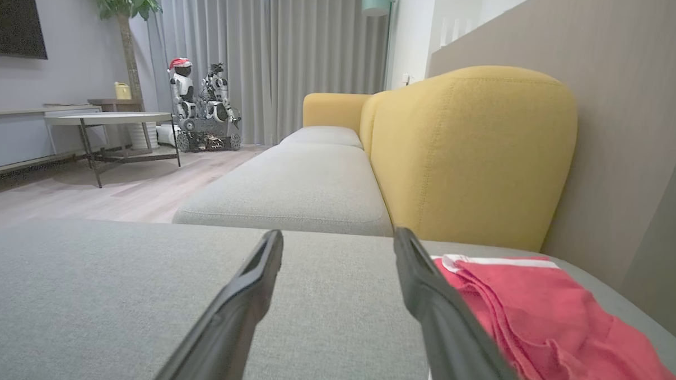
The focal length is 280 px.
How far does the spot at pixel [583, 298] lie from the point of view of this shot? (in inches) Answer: 8.9 in
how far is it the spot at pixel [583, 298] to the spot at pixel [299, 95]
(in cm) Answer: 373.9 cm
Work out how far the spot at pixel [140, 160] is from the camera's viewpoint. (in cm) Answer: 223.3 cm
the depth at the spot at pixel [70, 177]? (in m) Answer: 1.995 m
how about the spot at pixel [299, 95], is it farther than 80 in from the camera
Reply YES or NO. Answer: YES
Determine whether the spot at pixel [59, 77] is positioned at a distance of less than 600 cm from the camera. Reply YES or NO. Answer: YES
